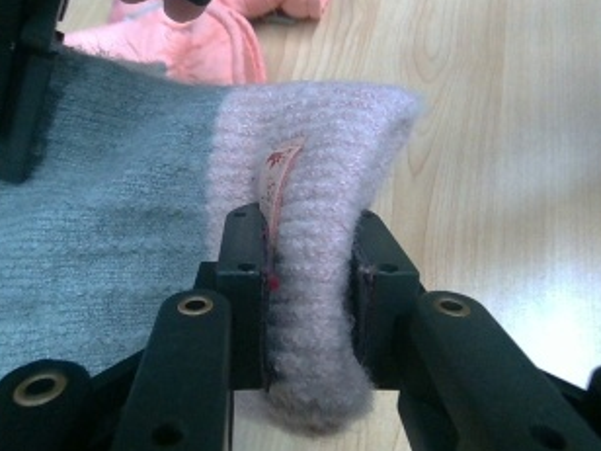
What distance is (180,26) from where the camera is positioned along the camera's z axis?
317 mm

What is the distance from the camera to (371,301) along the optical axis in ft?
0.259

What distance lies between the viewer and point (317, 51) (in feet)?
1.112

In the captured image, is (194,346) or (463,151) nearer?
(194,346)

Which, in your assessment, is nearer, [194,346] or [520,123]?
[194,346]

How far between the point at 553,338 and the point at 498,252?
5.1cm

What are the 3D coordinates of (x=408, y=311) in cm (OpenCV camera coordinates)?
(1.9, 1.6, 7.9)

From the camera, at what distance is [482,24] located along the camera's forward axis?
1.055ft

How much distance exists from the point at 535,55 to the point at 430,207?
13.6cm

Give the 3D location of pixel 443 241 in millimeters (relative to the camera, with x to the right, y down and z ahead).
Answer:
(83, 9, 257)

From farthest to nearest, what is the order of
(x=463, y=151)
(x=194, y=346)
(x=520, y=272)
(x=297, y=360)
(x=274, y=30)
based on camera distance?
(x=274, y=30) > (x=463, y=151) > (x=520, y=272) > (x=297, y=360) > (x=194, y=346)

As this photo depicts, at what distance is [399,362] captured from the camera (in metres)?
0.082

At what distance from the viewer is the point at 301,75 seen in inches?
13.05

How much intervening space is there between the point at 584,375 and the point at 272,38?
0.311m

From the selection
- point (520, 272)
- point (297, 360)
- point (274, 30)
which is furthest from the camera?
point (274, 30)

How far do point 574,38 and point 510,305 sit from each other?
0.196m

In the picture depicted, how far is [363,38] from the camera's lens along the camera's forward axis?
33.6 centimetres

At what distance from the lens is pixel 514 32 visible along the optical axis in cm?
31.4

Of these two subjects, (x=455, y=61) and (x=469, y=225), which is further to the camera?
(x=455, y=61)

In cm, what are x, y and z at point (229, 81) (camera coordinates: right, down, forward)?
(-4.9, -9.8, 28.3)

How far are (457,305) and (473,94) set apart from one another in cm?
25.9

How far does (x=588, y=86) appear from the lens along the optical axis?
0.285 m

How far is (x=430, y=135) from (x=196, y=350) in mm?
262
